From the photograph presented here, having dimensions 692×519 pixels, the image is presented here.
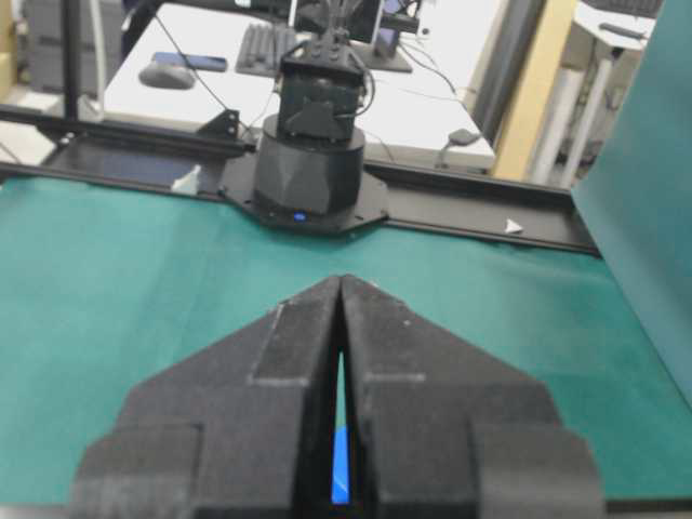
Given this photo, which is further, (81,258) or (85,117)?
(85,117)

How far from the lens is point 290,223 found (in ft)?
2.604

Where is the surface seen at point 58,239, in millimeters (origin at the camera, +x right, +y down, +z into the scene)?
(-293, -31, 729)

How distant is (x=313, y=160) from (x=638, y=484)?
45.5 centimetres

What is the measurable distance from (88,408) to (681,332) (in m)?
0.514

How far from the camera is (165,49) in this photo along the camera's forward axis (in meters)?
1.465

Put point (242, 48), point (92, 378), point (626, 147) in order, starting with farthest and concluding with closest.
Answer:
point (242, 48)
point (626, 147)
point (92, 378)

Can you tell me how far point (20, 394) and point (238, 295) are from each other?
218 millimetres

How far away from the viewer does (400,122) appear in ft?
4.238

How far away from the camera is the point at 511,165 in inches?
55.66

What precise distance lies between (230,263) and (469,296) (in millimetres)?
251

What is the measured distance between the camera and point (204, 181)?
903 millimetres

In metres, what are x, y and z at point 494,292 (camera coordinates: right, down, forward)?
(0.162, 0.024, 0.745)

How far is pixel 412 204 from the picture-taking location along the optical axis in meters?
0.924

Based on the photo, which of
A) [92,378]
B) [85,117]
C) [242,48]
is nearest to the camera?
[92,378]

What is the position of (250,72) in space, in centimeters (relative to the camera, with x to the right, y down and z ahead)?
(-17.7, -38.2, 136.5)

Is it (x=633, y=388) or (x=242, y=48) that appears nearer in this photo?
(x=633, y=388)

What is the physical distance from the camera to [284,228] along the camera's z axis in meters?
0.800

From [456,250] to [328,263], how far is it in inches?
6.35

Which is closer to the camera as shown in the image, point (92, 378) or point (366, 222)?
point (92, 378)

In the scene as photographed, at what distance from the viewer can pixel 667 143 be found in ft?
2.249

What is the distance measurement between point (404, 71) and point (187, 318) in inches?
43.50

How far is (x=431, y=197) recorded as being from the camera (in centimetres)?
95.4
